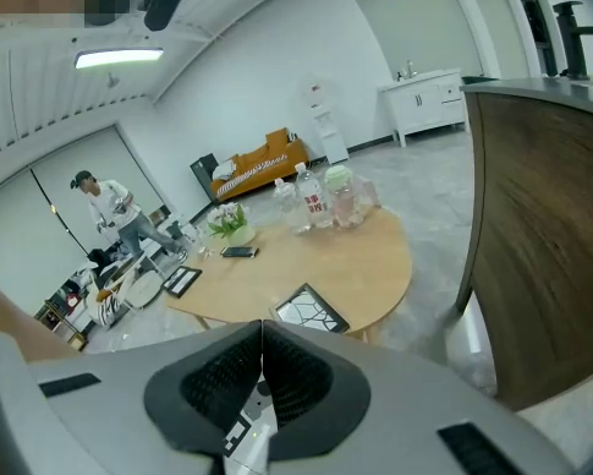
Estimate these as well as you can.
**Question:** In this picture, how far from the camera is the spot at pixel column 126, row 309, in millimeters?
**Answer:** 1607 mm or so.

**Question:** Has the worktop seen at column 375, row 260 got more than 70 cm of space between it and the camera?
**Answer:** No.

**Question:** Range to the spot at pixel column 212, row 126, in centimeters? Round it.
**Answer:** 297 cm from the camera.

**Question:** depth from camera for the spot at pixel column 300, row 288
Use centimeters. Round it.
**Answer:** 45 cm from the camera.

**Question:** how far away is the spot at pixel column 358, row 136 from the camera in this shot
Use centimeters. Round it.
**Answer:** Around 267 cm.

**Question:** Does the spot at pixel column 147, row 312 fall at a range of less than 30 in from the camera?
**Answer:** No.

